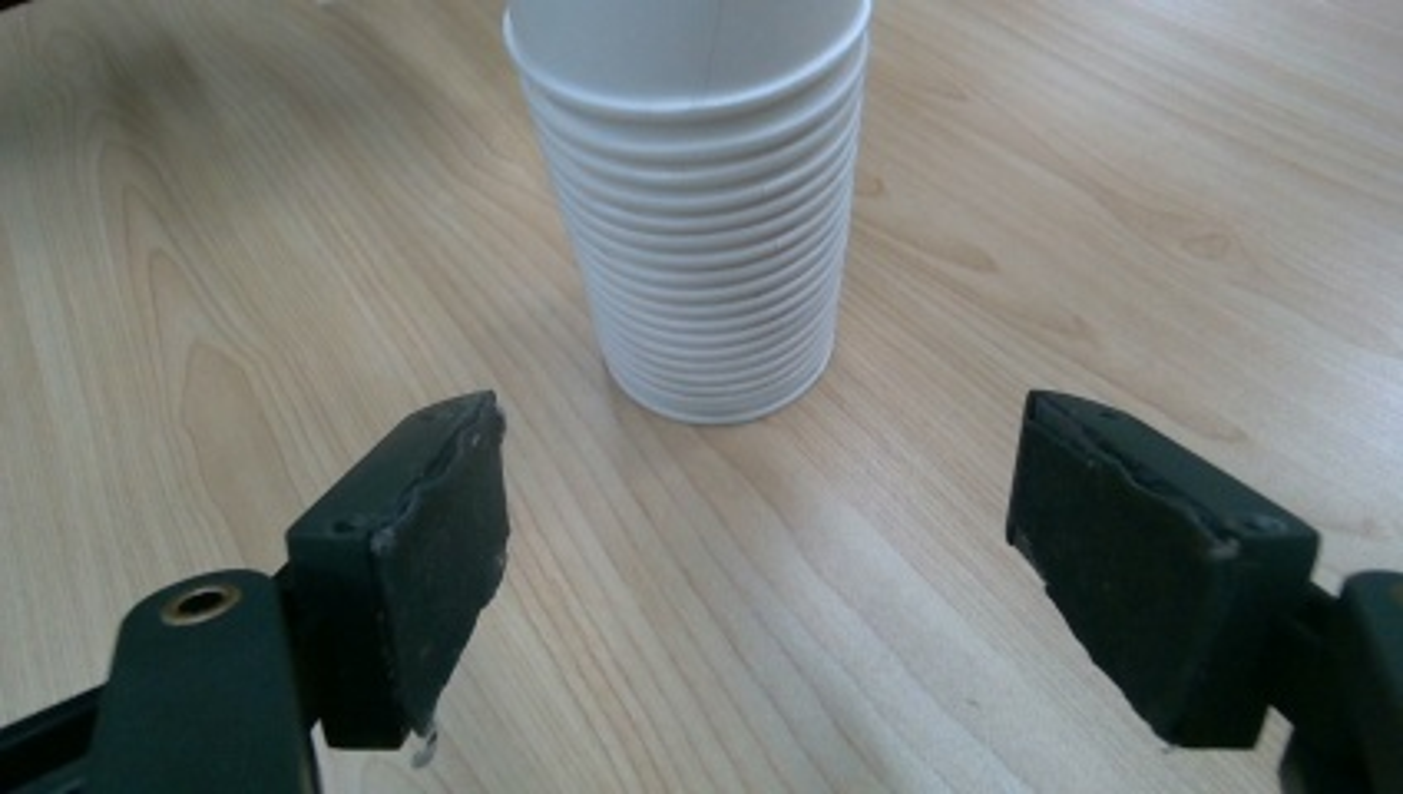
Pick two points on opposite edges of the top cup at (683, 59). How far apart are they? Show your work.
Real span ≈ 5.8 cm
Edges: (517, 59), (832, 59)
Apparent span = 832 - 517 = 315 px
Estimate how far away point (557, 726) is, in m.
0.17
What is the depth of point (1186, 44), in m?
0.29
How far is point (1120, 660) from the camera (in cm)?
7.7
